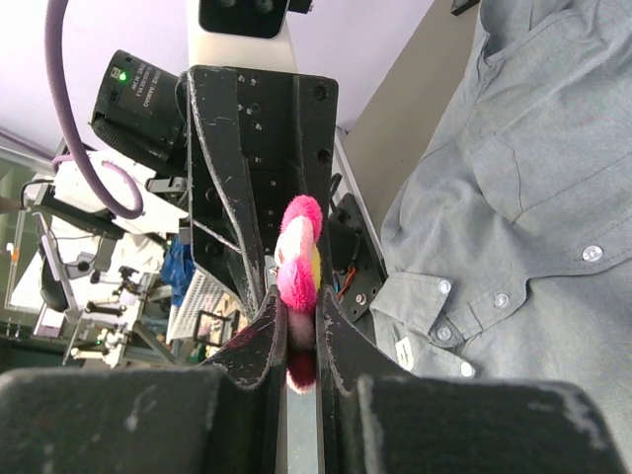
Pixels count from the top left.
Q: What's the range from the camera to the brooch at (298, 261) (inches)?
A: around 4.6 in
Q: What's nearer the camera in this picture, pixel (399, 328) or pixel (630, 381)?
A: pixel (630, 381)
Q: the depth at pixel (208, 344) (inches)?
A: around 33.8 in
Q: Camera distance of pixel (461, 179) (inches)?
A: around 14.7 in
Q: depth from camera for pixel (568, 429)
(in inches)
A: around 1.2 in
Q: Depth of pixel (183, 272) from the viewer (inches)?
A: around 38.7 in
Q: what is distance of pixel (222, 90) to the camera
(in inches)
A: around 7.0 in
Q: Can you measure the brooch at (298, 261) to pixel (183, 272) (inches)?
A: around 36.6 in
